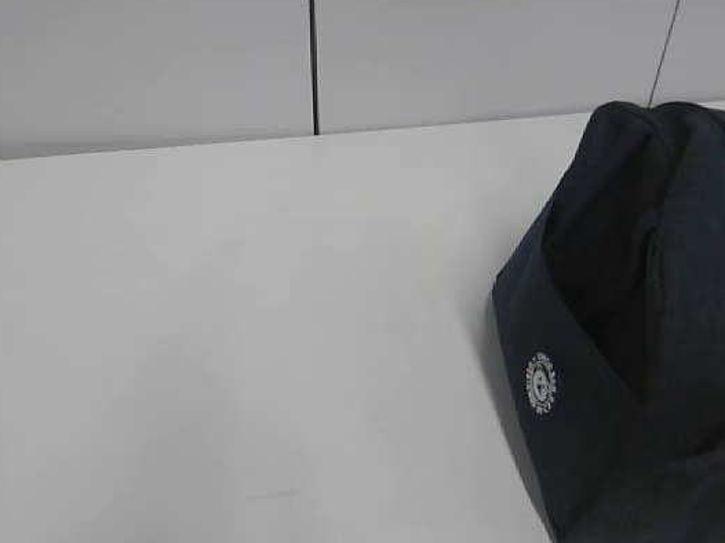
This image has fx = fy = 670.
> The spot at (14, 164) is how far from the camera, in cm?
about 55.8 cm
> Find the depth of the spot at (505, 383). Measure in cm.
about 42.8 cm
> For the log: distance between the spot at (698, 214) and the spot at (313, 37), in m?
about 0.345 m
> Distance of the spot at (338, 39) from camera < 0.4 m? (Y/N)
N
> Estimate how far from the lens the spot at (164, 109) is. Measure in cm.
about 55.9 cm
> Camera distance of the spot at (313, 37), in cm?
about 53.5 cm
